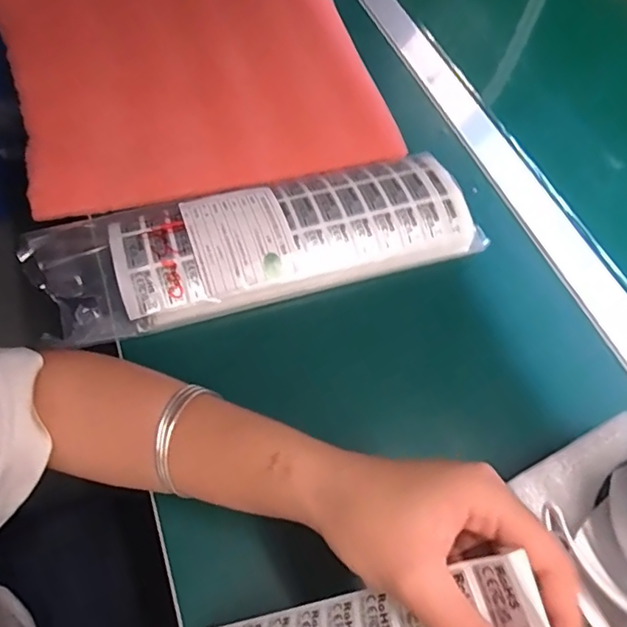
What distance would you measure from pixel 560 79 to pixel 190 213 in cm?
102.5

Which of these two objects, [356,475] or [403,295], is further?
[403,295]

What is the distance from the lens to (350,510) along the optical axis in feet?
0.76

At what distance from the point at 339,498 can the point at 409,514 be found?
3.3 centimetres

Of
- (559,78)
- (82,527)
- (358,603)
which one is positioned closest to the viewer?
(358,603)

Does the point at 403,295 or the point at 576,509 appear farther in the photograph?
the point at 403,295

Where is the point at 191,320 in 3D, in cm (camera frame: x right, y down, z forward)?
(-9.2, 0.5, 39.8)

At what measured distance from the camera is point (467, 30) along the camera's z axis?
126.2 cm

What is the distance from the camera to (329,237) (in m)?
0.42

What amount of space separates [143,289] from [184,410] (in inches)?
5.02

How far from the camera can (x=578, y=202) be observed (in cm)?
120.2

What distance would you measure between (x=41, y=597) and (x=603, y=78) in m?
1.26

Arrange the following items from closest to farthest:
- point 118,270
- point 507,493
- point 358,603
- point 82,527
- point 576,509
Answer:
point 507,493 → point 358,603 → point 576,509 → point 118,270 → point 82,527

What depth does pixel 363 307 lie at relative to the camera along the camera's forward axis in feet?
1.40

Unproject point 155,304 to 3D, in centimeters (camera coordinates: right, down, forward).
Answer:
(-11.5, -0.6, 38.3)

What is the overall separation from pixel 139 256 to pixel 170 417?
0.490 ft

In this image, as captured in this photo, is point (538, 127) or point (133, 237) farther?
point (538, 127)

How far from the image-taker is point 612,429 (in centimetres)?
32.7

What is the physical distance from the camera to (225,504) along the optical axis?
11.41 inches

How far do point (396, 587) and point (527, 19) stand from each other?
117.7cm

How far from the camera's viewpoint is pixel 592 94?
43.81 inches

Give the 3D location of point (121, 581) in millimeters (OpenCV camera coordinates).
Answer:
(-187, 260, 508)

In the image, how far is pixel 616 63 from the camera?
1.05 m
